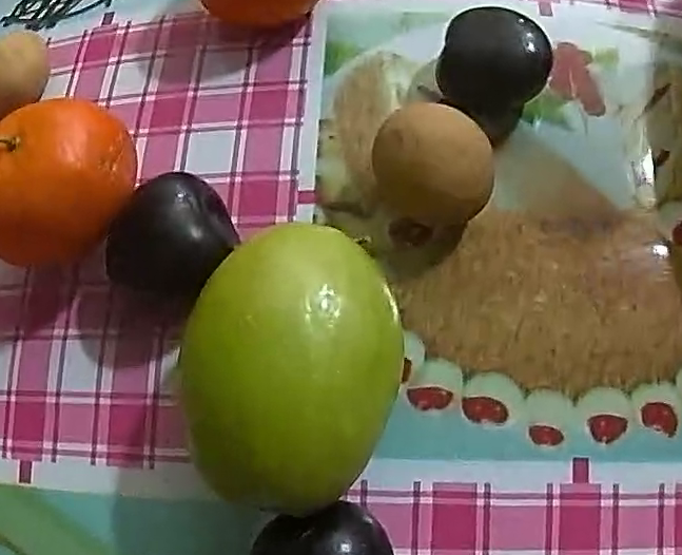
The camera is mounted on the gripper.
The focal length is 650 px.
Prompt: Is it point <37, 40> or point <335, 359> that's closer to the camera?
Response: Point <335, 359>

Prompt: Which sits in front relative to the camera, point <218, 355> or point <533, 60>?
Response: Point <218, 355>

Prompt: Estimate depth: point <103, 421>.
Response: Approx. 5.3 inches

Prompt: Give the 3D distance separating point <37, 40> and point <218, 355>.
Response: Approx. 4.6 inches

